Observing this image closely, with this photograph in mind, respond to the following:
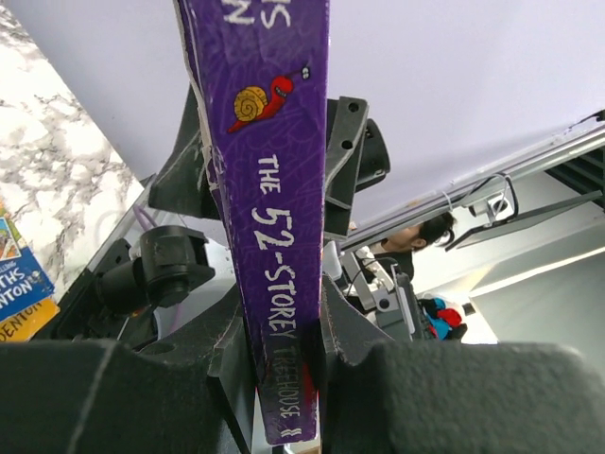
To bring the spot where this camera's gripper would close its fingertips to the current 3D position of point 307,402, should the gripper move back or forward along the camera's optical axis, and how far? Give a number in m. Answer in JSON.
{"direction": "back", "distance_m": 0.023}

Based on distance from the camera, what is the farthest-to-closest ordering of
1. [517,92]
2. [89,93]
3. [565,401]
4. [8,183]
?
[517,92], [89,93], [8,183], [565,401]

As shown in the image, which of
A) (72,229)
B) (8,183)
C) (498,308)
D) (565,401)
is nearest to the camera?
(565,401)

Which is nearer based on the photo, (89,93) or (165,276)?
(165,276)

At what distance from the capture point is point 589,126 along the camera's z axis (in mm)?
708

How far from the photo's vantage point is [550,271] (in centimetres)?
292.0

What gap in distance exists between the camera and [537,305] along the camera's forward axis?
2.782 metres

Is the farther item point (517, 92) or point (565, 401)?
point (517, 92)

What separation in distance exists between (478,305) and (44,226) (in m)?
3.111

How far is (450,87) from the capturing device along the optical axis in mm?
667

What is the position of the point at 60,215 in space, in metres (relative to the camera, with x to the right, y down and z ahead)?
(-0.312, -0.021, 0.466)

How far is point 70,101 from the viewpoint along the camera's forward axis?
58.0cm

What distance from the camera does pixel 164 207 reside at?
0.209m

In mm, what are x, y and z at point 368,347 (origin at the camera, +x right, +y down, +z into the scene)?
(13, 23, 74)

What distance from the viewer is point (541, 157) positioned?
724 mm

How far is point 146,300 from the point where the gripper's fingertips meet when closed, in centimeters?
36.2

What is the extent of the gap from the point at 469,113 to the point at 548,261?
2.822 m

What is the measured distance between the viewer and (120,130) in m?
0.669

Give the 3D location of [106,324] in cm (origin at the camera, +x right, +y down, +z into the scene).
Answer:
(-24.4, 11.4, 44.9)

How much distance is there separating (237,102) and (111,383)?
4.4cm

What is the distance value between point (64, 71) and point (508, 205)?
0.846 metres

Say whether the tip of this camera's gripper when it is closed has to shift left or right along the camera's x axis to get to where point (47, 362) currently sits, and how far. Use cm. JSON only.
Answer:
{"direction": "left", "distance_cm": 1.6}

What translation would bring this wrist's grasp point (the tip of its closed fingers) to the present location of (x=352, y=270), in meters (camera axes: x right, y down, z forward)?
(0.109, 0.068, 0.673)

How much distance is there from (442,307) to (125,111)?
104.00 inches

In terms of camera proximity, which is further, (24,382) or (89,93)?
(89,93)

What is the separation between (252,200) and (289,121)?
0.018 meters

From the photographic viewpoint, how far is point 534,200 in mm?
3173
